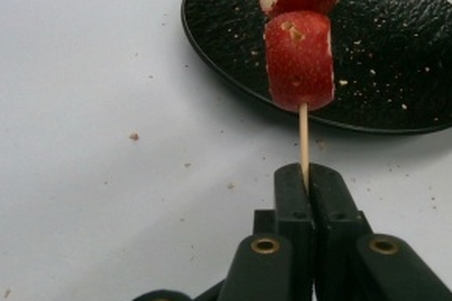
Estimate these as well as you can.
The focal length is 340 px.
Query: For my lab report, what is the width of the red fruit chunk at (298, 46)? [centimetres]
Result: For the red fruit chunk at (298, 46), the width is 1.8 cm.
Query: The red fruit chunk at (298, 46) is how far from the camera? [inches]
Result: In camera coordinates, the red fruit chunk at (298, 46) has a depth of 3.7 in.
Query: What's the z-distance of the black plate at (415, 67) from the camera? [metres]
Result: The z-distance from the camera to the black plate at (415, 67) is 0.224 m.
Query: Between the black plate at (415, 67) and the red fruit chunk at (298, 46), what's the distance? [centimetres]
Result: Measured in 3D, the distance from the black plate at (415, 67) to the red fruit chunk at (298, 46) is 16.1 cm.
